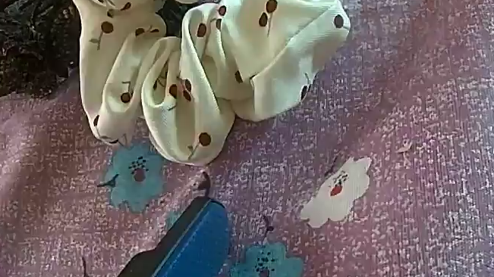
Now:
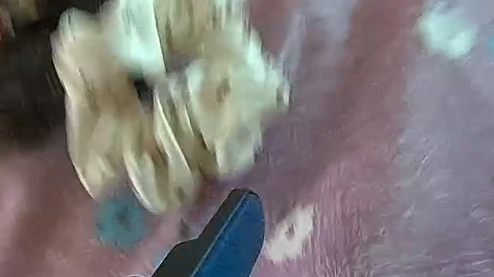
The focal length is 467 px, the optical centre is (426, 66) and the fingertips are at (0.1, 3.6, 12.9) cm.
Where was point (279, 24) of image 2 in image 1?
out of view
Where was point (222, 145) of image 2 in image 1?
[263, 82]
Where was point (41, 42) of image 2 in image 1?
out of view
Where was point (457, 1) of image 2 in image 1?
out of view
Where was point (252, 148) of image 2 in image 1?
[300, 84]
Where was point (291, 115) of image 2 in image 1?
[349, 51]
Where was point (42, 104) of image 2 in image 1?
[60, 46]
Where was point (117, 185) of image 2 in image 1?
[133, 132]
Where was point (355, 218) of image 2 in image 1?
[428, 176]
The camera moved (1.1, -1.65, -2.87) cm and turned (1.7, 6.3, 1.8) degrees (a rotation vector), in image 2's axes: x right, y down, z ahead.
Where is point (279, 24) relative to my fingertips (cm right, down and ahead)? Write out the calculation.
In image 1: out of view, so can't triangulate
Depth: about 19.6 cm
Right of the camera: about -6.4 cm
Down from the camera: about -1.9 cm
From the fingertips = (right, down, depth) - fingertips = (-6.4, -1.9, 19.6) - (0.1, 3.6, 12.9) = (-6.5, -5.5, 6.7) cm
Is that point where the fingertips would close? no
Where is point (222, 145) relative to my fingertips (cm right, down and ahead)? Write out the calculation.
In image 1: (263, 82)
Lens distortion: too large to triangulate
Depth: about 13.5 cm
Right of the camera: about -6.4 cm
Down from the camera: about 2.5 cm
From the fingertips = (right, down, depth) - fingertips = (-6.4, 2.5, 13.5) - (0.1, 3.6, 12.9) = (-6.5, -1.1, 0.6) cm
Is that point where the fingertips would close? no
